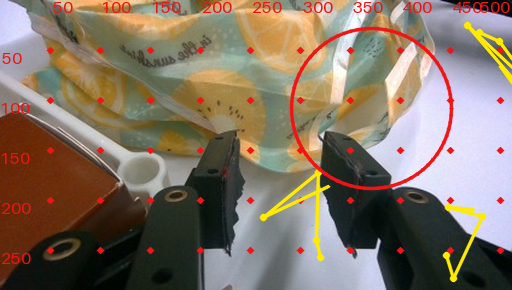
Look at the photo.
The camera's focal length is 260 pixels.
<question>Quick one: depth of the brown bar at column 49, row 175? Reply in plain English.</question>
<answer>Estimated at 2.4 inches.</answer>
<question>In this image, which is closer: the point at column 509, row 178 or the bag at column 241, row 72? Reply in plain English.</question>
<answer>The bag at column 241, row 72 is closer.</answer>
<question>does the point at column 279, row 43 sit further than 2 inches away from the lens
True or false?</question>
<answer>true</answer>
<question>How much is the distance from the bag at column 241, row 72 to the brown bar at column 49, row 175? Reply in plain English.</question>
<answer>Around 2.5 inches.</answer>
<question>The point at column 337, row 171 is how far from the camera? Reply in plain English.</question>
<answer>I'd say 3.2 inches.</answer>
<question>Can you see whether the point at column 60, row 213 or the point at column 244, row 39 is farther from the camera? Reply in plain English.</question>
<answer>The point at column 244, row 39 lies farther out.</answer>
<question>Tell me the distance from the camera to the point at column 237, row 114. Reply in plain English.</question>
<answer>3.8 inches.</answer>
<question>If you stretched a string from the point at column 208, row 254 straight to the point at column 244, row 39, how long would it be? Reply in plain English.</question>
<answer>I get 3.4 inches.</answer>
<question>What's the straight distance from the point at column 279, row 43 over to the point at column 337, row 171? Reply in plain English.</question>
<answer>Close to 2.0 inches.</answer>
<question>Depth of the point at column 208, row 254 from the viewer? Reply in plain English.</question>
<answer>That's 4.4 inches.</answer>
